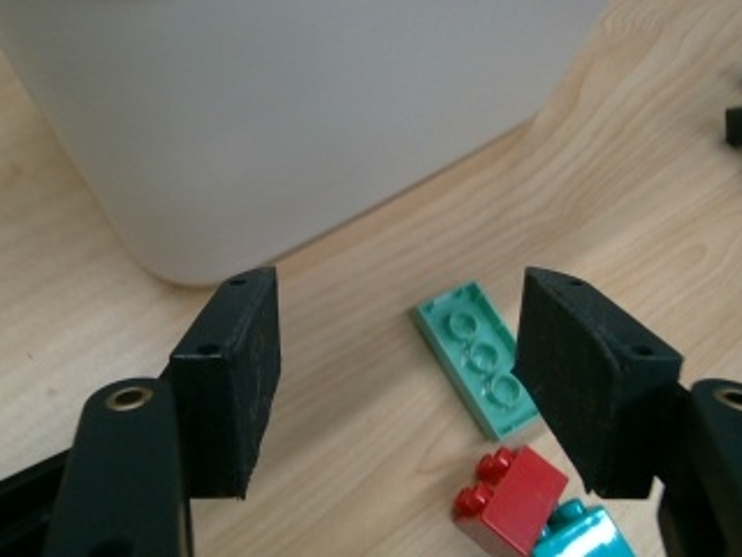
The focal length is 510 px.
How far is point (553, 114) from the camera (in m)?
0.305
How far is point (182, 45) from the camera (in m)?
0.108
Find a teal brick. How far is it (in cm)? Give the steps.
Pixel: (460, 323)
Endpoints: (444, 296), (521, 425)
Apparent span = sqrt((521 - 444)^2 + (425 - 296)^2) = 150 px
Physical span: about 6.3 cm
Distance from the camera = focal length * physical span / apparent span = 510 * 6.3 / 150 = 21.4 cm
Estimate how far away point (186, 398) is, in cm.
7.3
